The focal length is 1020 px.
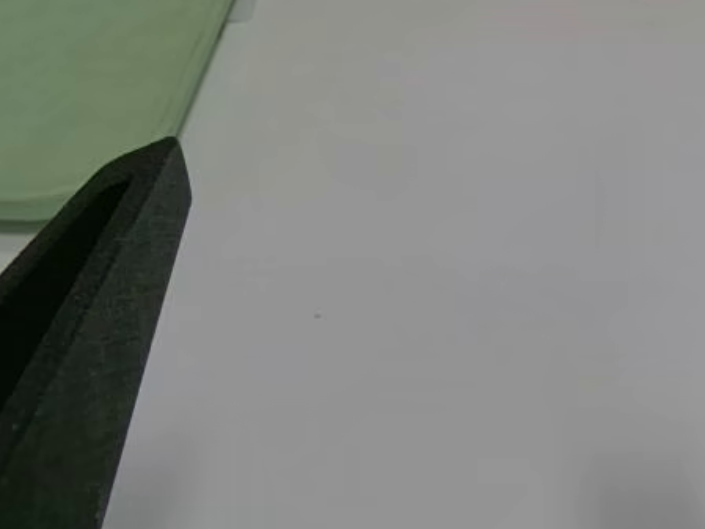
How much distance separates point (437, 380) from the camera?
0.23 m

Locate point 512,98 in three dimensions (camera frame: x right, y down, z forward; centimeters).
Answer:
(4.9, -5.1, 30.5)

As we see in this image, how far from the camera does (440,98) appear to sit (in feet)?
1.00

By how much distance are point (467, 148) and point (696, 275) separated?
0.248 ft

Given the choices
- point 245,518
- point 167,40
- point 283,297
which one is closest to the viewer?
point 245,518

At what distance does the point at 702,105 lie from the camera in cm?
29.9

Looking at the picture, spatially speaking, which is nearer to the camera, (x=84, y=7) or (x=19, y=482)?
(x=19, y=482)

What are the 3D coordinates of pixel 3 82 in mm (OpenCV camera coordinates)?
(-103, -55, 319)

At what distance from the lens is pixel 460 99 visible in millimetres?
306

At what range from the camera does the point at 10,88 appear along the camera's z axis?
316 millimetres

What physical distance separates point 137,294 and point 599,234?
17.8cm

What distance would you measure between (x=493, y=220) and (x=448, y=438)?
2.78 inches

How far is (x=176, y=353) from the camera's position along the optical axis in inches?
9.48

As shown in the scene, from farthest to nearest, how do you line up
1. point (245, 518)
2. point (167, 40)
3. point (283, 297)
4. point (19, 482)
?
point (167, 40) > point (283, 297) > point (245, 518) > point (19, 482)

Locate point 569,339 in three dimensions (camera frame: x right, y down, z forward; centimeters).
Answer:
(5.1, 1.8, 23.7)

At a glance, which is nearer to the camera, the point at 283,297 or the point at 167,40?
the point at 283,297

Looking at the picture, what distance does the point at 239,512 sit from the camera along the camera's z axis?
210 mm

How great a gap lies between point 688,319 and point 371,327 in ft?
0.25

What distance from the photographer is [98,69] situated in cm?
32.2

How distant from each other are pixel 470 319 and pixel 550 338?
0.78 inches

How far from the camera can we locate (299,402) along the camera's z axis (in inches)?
9.02

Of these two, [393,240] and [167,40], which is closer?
[393,240]

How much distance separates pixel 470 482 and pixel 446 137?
115mm
